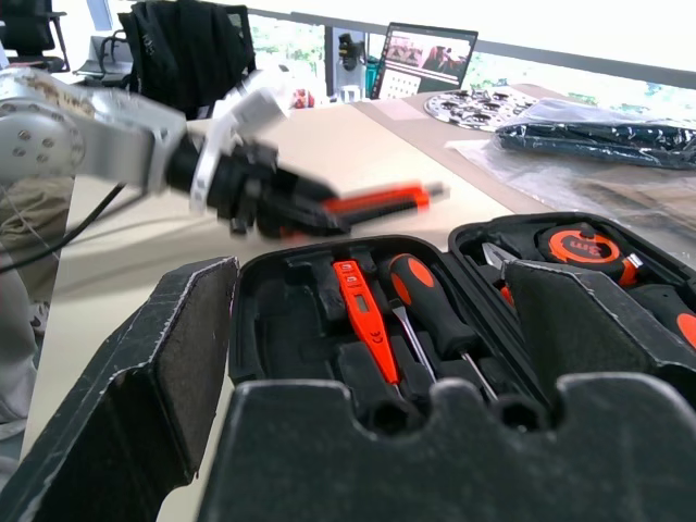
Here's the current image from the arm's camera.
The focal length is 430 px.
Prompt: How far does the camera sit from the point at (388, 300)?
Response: 10.7 in

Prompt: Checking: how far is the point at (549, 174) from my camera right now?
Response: 18.5 in

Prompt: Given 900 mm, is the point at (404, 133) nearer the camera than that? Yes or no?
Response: yes

